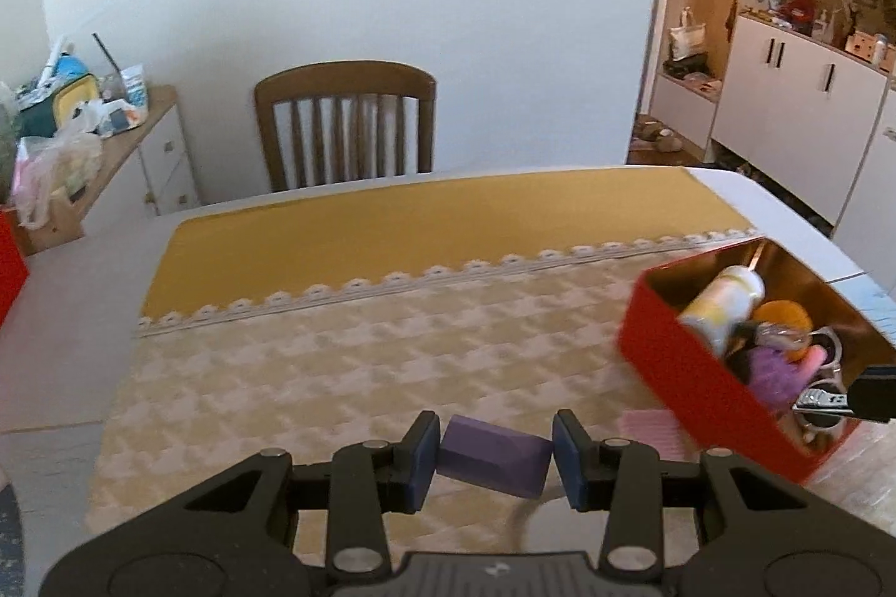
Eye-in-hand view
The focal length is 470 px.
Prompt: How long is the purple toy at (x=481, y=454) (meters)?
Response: around 0.031 meters

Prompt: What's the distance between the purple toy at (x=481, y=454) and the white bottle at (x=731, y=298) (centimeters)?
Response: That's roughly 27.0 centimeters.

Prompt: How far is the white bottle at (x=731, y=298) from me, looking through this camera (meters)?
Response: 0.321 meters or so.

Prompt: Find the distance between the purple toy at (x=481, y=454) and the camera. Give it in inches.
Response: Estimated at 5.0 inches.

